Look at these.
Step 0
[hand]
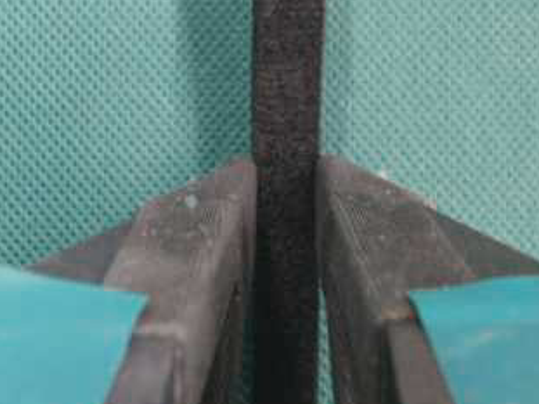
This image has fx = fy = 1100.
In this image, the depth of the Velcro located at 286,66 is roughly 5.9 inches.
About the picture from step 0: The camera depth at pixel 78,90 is 5.7 inches.
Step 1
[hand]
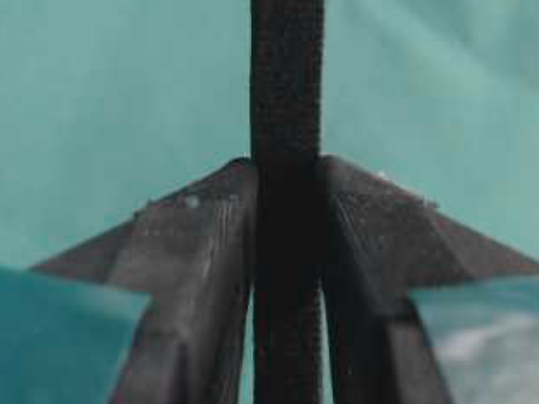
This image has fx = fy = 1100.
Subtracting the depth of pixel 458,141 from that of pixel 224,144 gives -3.8 inches.
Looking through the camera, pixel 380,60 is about 24.4 inches away.
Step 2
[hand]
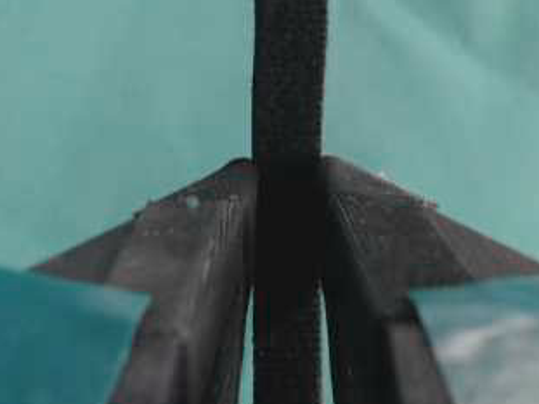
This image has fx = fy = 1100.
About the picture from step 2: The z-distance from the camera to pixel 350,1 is 25.0 inches.
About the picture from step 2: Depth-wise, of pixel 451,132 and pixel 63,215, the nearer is pixel 63,215.
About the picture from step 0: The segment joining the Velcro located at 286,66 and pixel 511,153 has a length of 1.3 inches.
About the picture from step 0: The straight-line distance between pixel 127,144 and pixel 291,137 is 0.9 inches.
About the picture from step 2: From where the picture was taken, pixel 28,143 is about 18.1 inches away.
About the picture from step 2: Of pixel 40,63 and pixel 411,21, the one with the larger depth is pixel 411,21.
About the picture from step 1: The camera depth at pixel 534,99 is 27.0 inches.
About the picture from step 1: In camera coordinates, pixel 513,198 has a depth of 24.2 inches.
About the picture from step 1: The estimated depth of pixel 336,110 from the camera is 22.7 inches.
